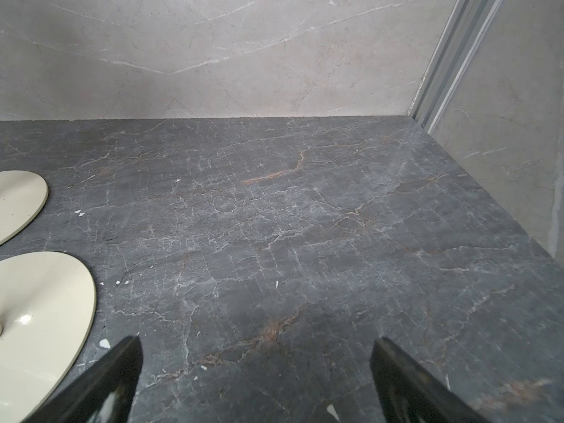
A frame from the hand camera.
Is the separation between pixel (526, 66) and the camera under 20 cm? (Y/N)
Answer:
N
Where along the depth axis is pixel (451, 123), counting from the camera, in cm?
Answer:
41.7
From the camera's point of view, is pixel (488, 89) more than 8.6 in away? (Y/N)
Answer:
Y
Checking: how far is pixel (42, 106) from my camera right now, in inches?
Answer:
14.4
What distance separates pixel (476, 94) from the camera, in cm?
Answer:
38.5
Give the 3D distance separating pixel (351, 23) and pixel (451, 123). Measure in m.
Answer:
0.222
